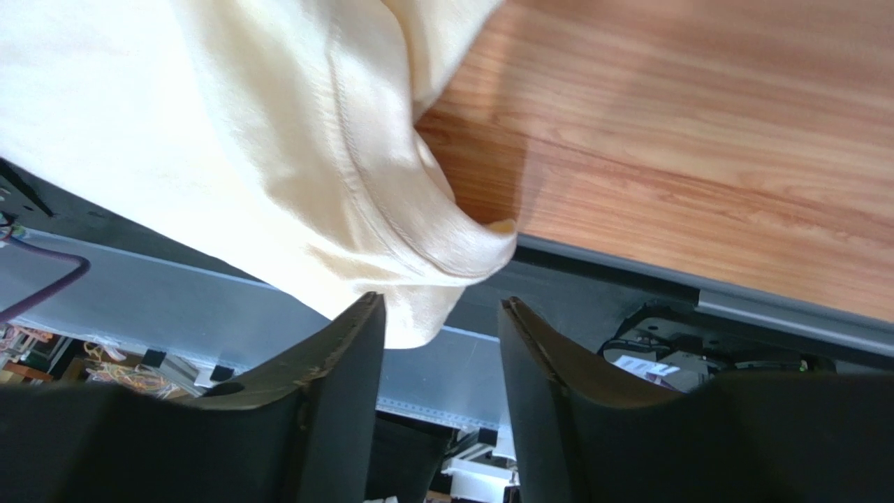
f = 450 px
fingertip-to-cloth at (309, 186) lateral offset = Left by 4.9 cm
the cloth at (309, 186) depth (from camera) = 16.8 cm
